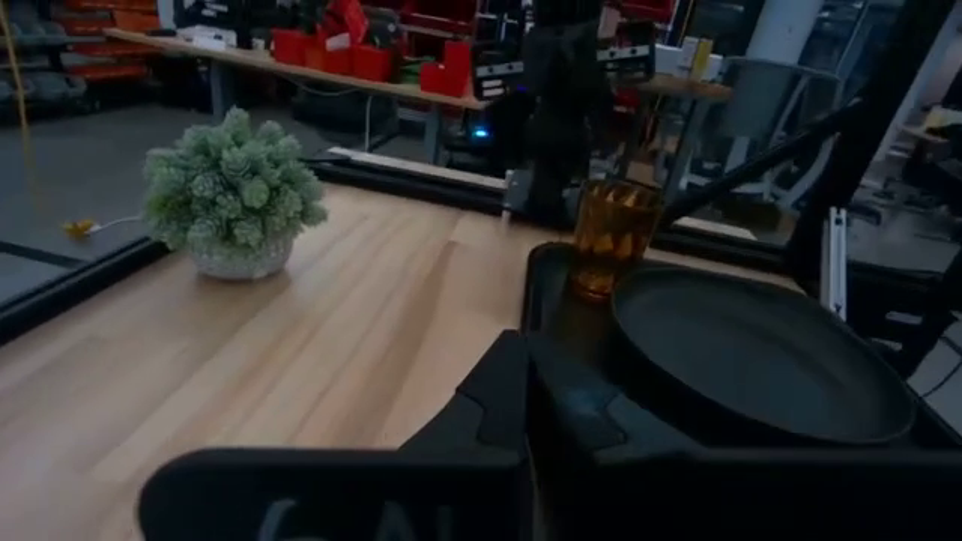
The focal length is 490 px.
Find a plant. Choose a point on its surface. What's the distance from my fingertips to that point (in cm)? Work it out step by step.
Where the fingertips would meet: pixel (530, 360), depth ≈ 11.0 cm
Plant: pixel (235, 194), depth ≈ 38.7 cm
Forward = object depth - fingertip depth = 38.7 - 11.0 = 27.7 cm
Right of the fingertips ≈ -21.0 cm
Down from the fingertips ≈ -8.4 cm
Distance = sqrt(forward^2 + right^2 + down^2) = sqrt(27.7^2 + (-21.0)^2 + (-8.4)^2) = 35.8 cm
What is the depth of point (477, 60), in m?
0.505
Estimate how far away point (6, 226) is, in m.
2.086
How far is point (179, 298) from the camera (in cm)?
40.4
